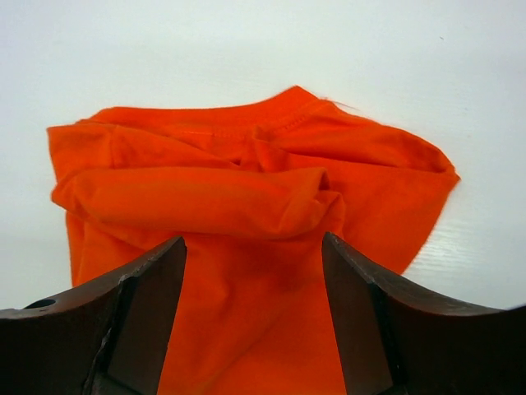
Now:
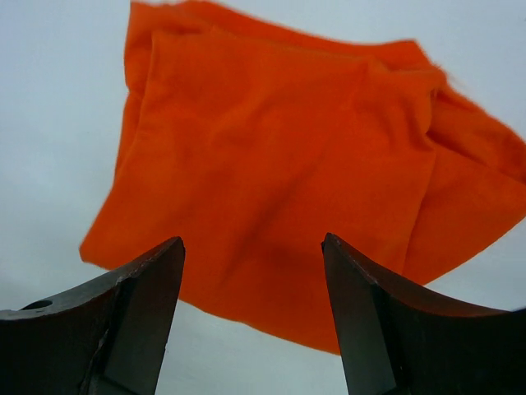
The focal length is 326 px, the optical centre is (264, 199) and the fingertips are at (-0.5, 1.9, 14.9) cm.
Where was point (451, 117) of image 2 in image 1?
[351, 134]
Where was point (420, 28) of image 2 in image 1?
[312, 70]
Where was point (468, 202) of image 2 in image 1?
[395, 204]
